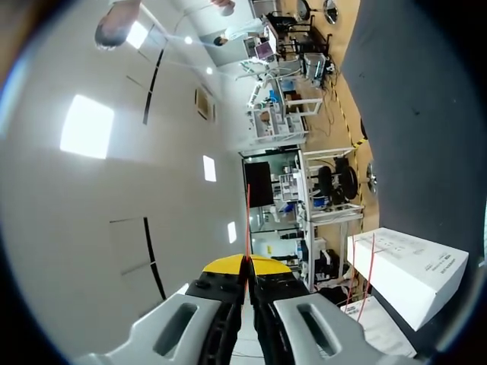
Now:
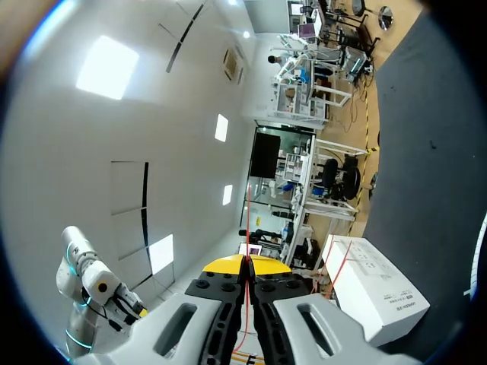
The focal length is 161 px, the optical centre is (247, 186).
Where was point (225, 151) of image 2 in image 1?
[218, 191]
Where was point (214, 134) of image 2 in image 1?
[203, 177]
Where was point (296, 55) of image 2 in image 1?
[261, 78]
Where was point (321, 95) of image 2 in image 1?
[294, 109]
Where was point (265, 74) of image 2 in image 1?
[237, 105]
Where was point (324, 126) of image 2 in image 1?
[306, 138]
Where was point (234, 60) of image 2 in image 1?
[205, 99]
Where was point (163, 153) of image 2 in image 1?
[160, 206]
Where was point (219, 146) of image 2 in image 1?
[211, 187]
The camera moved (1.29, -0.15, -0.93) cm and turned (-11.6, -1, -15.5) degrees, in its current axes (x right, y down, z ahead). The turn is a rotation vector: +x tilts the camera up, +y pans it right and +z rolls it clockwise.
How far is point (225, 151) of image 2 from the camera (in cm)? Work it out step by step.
In image 1: (218, 191)
Lens distortion: small
Corrected for the turn = (218, 191) rotated by (11.6, 1, 15.5) degrees = (225, 151)
Disparity in x = 225 - 225 = 0 px, too small to triangulate
Depth by eye: about 413.1 cm
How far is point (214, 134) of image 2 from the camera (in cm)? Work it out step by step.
In image 1: (203, 177)
Lens distortion: small
Corrected for the turn = (203, 177) rotated by (11.6, 1, 15.5) degrees = (213, 132)
Disparity in y = 132 - 134 = -2 px, too small to triangulate
Depth by eye: about 333.4 cm
